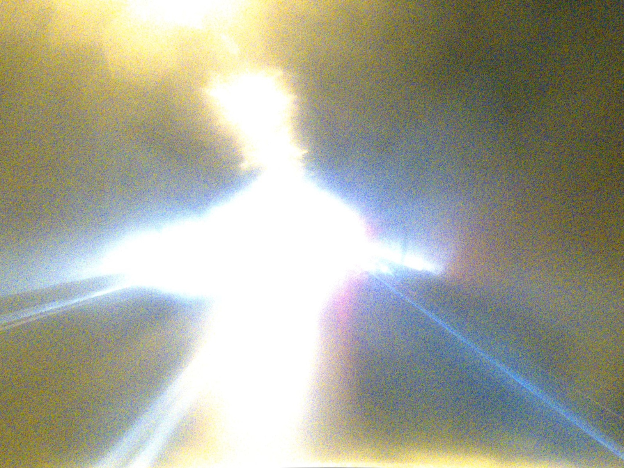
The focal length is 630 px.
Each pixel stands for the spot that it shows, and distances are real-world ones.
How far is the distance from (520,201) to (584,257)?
282 centimetres

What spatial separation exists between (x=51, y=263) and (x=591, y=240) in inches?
472

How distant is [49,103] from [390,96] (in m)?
8.65

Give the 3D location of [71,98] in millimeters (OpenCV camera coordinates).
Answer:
(-5762, -3098, 15272)

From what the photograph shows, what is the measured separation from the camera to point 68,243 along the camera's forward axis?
663 inches

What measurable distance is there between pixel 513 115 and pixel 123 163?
13.6 metres

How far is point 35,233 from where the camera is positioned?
15152 mm

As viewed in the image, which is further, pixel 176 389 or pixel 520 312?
pixel 520 312

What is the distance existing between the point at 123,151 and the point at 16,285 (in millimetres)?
7799

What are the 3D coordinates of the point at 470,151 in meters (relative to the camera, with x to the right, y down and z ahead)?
(3.74, -1.86, 14.78)

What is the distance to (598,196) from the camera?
8.69 meters

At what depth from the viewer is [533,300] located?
35.6ft

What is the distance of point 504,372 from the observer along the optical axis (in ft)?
23.6

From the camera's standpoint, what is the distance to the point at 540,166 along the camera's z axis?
1099 centimetres

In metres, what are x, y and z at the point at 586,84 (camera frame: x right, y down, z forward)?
(3.89, -2.02, 8.80)

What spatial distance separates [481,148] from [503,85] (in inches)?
98.2

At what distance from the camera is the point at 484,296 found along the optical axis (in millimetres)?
13372

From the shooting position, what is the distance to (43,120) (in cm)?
1437

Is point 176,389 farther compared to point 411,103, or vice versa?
point 411,103

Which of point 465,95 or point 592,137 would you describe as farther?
point 465,95

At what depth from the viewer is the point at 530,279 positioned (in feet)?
36.5

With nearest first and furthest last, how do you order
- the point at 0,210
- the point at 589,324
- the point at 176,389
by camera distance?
the point at 176,389 < the point at 589,324 < the point at 0,210

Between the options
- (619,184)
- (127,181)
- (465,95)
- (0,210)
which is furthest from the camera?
(127,181)
